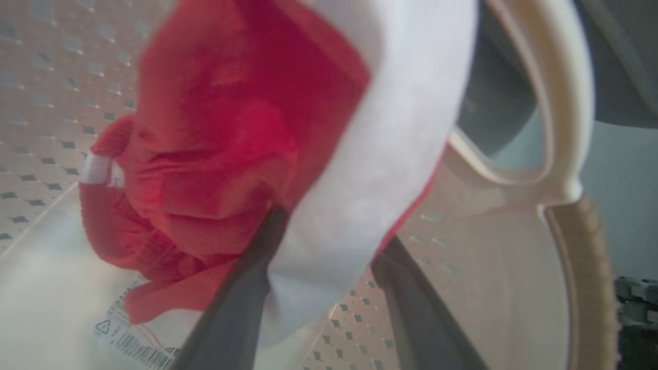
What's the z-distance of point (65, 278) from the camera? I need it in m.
Roughly 0.156 meters.
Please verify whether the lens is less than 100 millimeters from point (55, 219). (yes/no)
No.
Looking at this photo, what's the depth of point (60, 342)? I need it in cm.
Its depth is about 15.3 centimeters.
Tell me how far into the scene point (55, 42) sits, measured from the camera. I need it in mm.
Its depth is about 172 millimeters.
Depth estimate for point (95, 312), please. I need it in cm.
It's about 16.3 centimeters away.
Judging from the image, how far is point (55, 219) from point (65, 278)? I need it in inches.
Roughly 1.6 inches.
